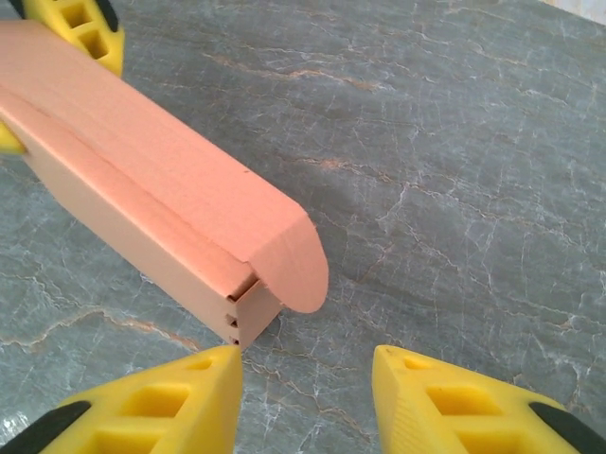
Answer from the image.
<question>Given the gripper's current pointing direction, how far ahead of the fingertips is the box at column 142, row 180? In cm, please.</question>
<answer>4.9 centimetres more.</answer>
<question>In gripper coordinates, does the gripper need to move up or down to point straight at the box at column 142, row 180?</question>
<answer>It's up.</answer>
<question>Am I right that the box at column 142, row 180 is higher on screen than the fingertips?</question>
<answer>Yes.</answer>
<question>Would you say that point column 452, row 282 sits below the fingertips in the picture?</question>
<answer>No.</answer>
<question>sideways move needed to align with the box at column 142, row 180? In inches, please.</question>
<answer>Should be 2.2 inches to the left.</answer>
